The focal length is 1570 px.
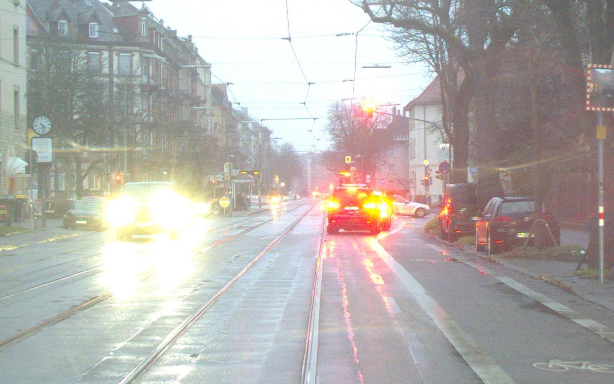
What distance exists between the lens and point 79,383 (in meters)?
12.4

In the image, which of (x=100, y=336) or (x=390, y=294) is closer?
(x=100, y=336)

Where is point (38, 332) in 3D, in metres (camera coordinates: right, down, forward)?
(-2.92, 1.52, 17.08)

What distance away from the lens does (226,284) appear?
81.4 ft

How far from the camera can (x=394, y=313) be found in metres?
19.1

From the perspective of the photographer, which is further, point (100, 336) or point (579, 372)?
point (100, 336)

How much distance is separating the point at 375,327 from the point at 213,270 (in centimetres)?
1204

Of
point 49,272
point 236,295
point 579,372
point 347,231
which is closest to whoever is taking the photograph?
point 579,372

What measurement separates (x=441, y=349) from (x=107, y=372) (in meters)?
3.52

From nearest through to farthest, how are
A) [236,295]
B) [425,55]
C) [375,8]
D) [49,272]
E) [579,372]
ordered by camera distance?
[579,372] < [236,295] < [49,272] < [375,8] < [425,55]

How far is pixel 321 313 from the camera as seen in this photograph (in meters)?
18.9

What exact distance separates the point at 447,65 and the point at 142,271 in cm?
3896

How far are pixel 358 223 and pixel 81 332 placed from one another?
133ft

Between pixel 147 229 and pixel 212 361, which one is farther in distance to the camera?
pixel 147 229

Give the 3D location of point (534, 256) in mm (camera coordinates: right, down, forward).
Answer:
(4993, 1412, 34328)

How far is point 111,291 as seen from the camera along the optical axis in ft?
77.0

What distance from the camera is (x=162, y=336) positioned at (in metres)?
16.1

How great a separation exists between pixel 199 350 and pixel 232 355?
41cm

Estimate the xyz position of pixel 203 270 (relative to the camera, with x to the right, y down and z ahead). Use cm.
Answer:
(-190, 144, 2888)

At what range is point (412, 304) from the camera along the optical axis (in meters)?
20.8

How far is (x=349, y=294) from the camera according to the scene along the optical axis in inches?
883

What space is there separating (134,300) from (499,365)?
8.81 meters

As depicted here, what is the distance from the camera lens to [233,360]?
545 inches
